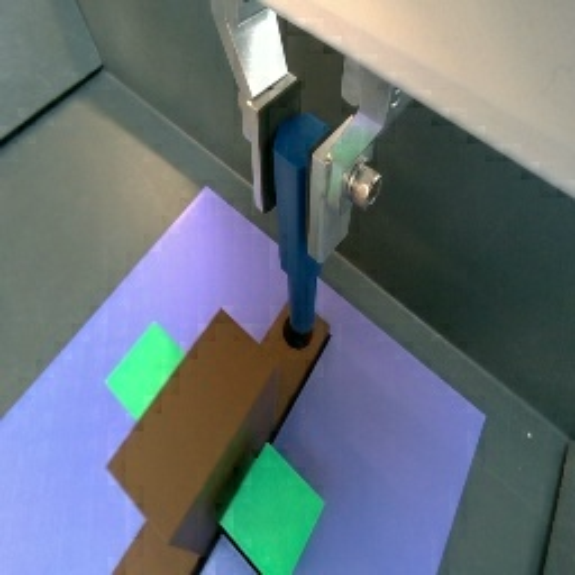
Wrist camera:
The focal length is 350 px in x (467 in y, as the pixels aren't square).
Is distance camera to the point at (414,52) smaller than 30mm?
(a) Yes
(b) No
b
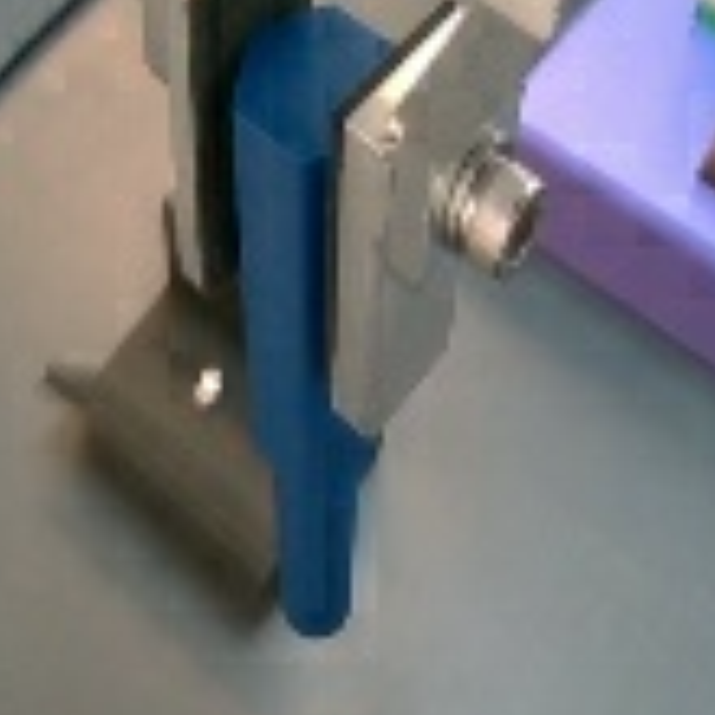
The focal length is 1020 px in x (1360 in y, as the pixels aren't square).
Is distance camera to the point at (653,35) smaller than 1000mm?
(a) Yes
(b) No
a
